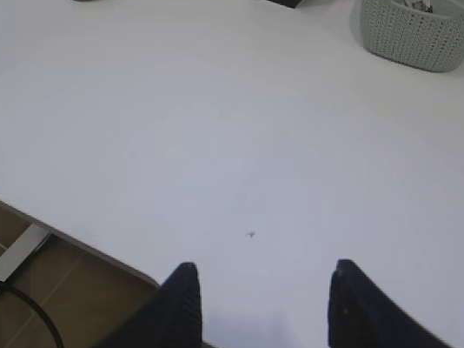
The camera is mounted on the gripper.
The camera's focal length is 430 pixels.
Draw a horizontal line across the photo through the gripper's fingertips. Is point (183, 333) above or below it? Point (183, 333) appears below the gripper's fingertips in the photo.
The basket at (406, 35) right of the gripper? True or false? true
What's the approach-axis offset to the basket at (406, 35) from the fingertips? The basket at (406, 35) is 0.411 m ahead.
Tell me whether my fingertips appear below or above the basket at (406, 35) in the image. In the image, the fingertips are below the basket at (406, 35).
